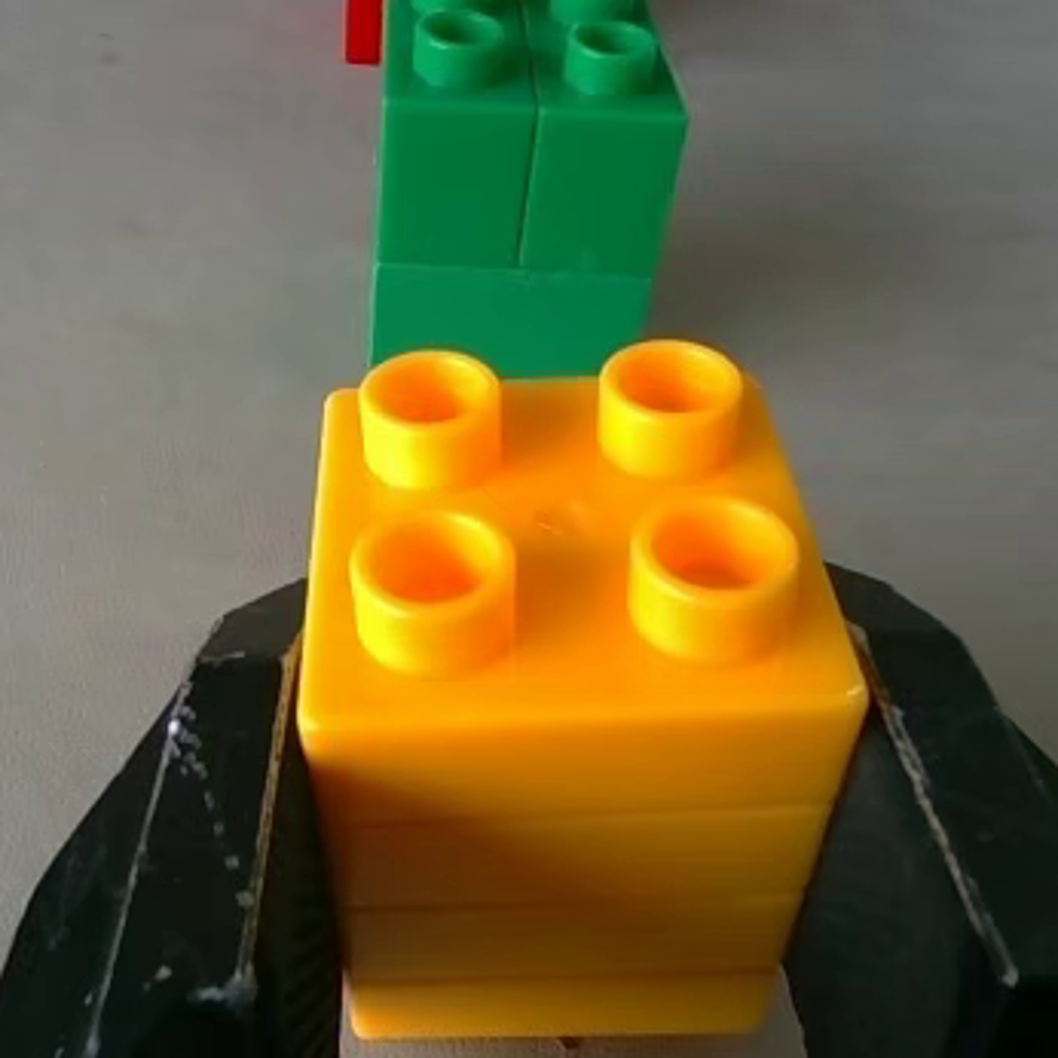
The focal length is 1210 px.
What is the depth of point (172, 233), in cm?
16.2
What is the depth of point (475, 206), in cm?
13.0
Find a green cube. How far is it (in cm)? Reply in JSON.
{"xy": [610, 129], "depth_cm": 12.2}
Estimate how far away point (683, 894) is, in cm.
7.8
